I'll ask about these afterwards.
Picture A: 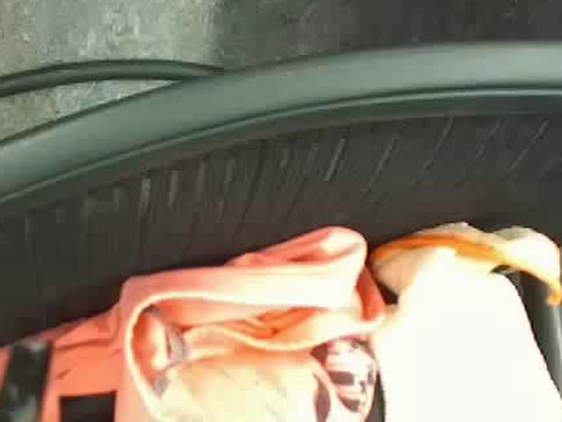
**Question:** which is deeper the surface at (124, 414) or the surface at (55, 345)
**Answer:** the surface at (55, 345)

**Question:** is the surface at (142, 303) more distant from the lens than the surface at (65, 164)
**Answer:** yes

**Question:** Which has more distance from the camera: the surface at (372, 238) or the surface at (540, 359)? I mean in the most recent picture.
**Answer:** the surface at (540, 359)

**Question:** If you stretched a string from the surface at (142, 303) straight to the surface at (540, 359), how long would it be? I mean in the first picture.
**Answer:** roughly 24.3 centimetres

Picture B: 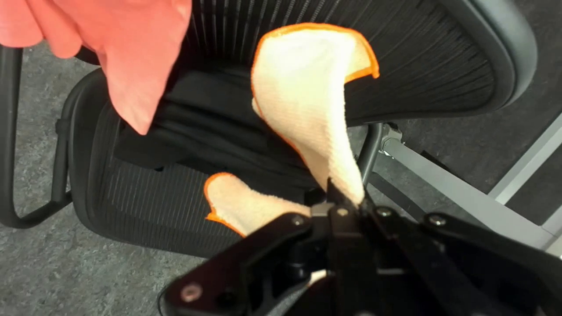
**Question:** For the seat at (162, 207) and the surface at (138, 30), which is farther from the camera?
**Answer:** the seat at (162, 207)

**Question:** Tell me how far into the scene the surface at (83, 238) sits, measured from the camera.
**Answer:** roughly 128.0 centimetres

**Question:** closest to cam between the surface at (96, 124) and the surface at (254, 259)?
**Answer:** the surface at (254, 259)

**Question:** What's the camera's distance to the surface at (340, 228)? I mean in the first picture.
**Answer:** roughly 40.5 centimetres

